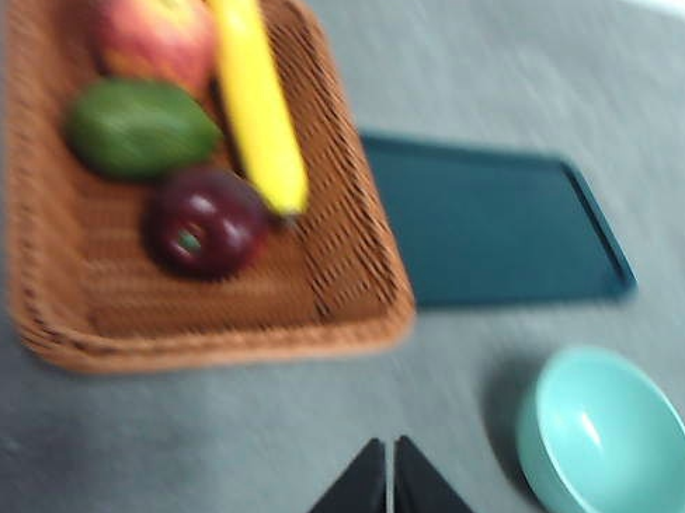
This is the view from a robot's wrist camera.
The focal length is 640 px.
How wide is the avocado, so I know how far to open the claw (mm)?
56
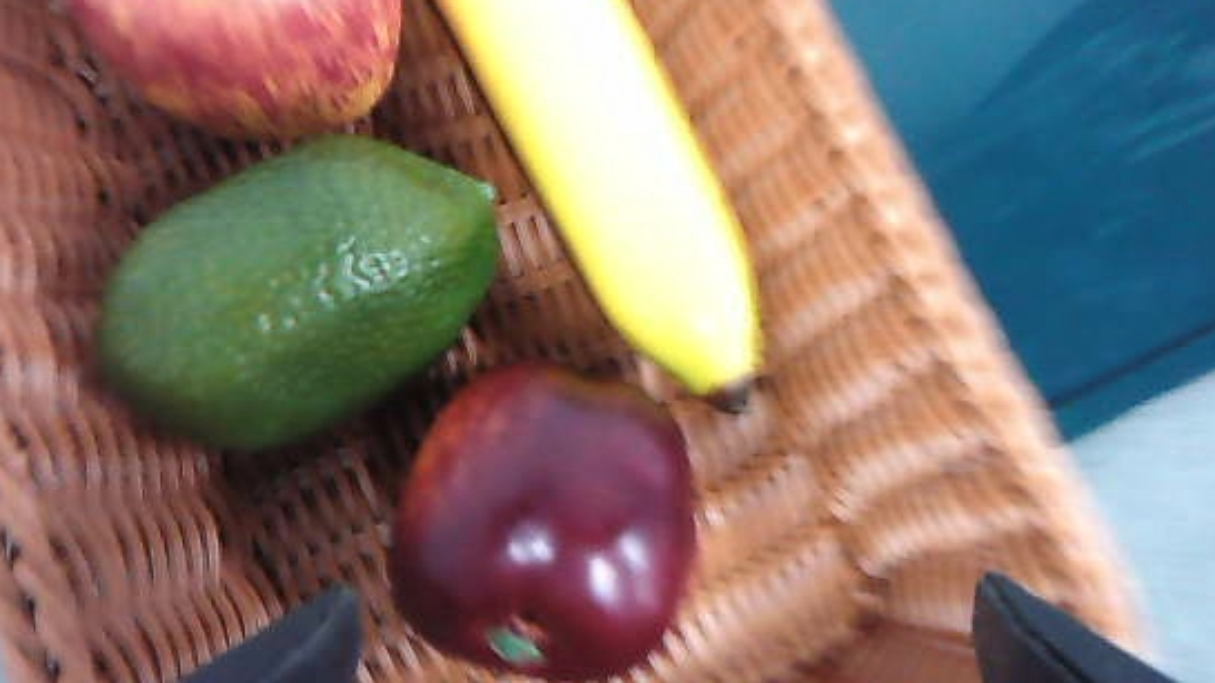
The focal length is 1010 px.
How wide is the green oval fruit, so I know how far to open the claw (mm)?
53
